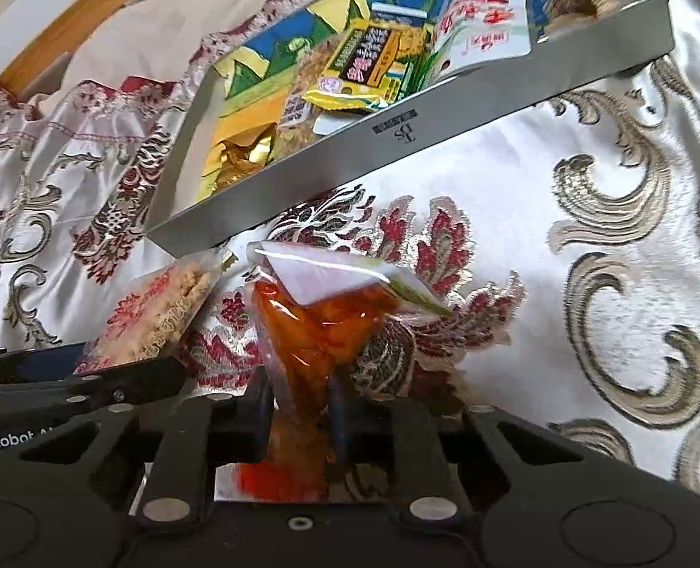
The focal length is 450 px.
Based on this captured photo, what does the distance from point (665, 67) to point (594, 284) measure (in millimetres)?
131

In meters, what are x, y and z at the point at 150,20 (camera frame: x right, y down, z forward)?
(-0.260, -0.356, 0.493)

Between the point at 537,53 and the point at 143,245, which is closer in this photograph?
the point at 537,53

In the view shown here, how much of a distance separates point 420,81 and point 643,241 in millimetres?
150

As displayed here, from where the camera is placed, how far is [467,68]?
0.190 meters

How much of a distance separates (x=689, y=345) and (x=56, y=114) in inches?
24.83

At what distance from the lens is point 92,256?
14.08 inches

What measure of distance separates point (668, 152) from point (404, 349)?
0.149m

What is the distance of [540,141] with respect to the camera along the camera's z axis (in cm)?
19.1

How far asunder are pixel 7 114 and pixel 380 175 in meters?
0.607

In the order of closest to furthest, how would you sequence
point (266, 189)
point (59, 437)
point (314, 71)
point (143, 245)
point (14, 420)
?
point (59, 437)
point (14, 420)
point (266, 189)
point (314, 71)
point (143, 245)

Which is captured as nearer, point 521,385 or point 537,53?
point 521,385

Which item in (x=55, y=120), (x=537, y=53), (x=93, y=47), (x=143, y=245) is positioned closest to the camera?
(x=537, y=53)

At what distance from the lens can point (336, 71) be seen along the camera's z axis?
23.8cm

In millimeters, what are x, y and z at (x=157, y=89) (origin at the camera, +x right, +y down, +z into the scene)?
(-222, -229, 465)

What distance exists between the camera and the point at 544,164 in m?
0.186

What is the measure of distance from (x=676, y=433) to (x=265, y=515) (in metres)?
0.131

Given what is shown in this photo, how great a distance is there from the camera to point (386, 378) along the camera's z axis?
0.604 ft

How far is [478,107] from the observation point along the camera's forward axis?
20.7 centimetres

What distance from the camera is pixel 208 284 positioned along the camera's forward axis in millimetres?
215

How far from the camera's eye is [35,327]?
30.2cm

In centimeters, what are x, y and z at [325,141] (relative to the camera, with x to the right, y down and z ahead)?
(-1.2, -7.3, 22.4)

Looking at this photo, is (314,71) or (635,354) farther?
(314,71)
